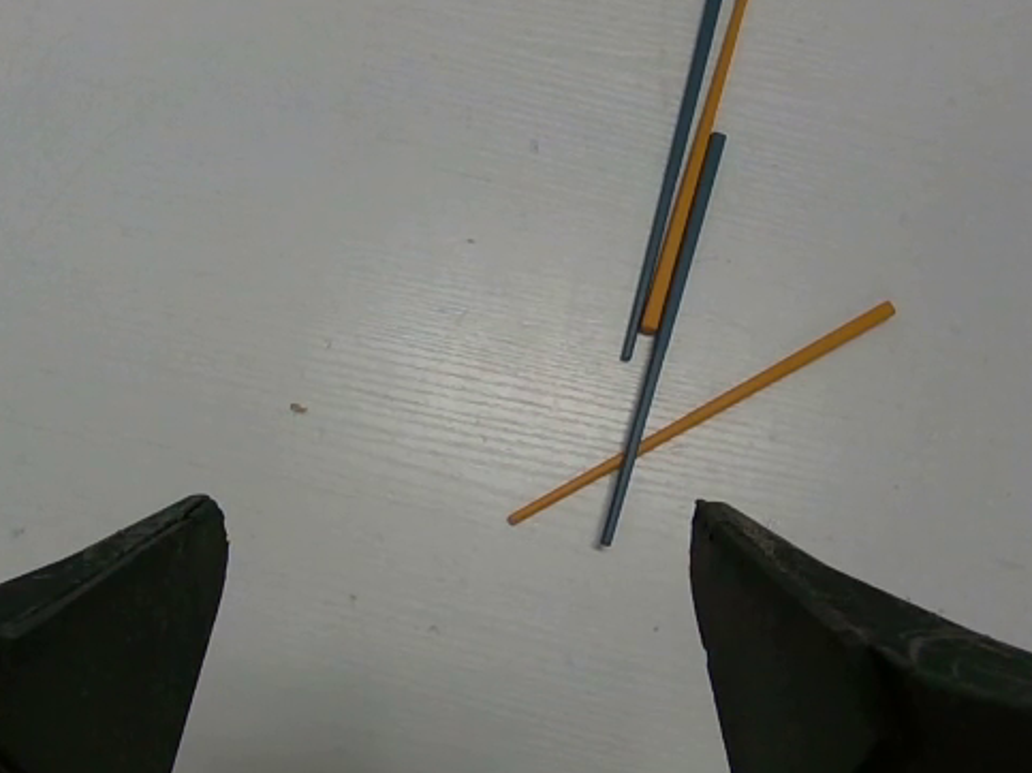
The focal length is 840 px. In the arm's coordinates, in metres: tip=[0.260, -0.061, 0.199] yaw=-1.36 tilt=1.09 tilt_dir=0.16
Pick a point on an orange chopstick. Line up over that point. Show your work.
Orange chopstick: at (872, 319)
Going straight down, the gripper lands at: (433, 560)
Gap right in the image ≈ 0.185 m
Gap up in the image ≈ 0.101 m
Image right, in the arm's axes = (cos(yaw), sin(yaw)) = (cos(-1.36), sin(-1.36)) = (0.209, -0.978)
Image up, in the arm's axes = (-sin(yaw), cos(yaw)) = (0.978, 0.209)
Move = gap right * image right + gap up * image up = 0.185 * (0.209, -0.978) + 0.101 * (0.978, 0.209) = (0.137, -0.160) m
Goal = tip + move = (0.260, -0.061) + (0.137, -0.160) = (0.397, -0.221) m
Length of the move = sqrt(0.137^2 + (-0.160)^2) = 0.211 m
Lined up before moving (within 0.02 m)? 0.211 >= 0.02, so no
